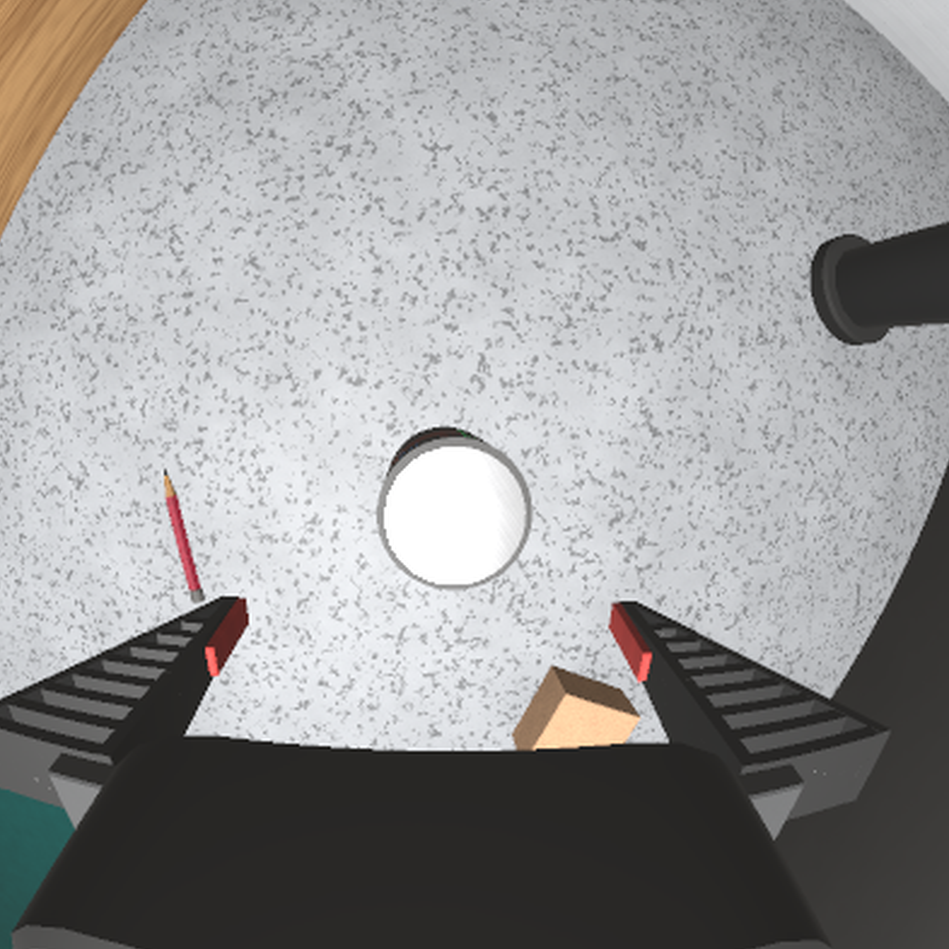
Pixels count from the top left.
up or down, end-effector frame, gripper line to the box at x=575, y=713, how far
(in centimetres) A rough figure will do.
down: 17 cm
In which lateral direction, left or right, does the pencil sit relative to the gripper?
left
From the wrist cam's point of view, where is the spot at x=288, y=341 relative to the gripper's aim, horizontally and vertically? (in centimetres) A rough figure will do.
left: 9 cm, up: 7 cm
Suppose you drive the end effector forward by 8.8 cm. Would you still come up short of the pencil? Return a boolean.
true
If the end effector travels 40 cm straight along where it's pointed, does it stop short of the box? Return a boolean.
false
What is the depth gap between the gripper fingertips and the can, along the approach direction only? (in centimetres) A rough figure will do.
12 cm
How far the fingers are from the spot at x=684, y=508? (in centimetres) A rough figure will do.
30 cm
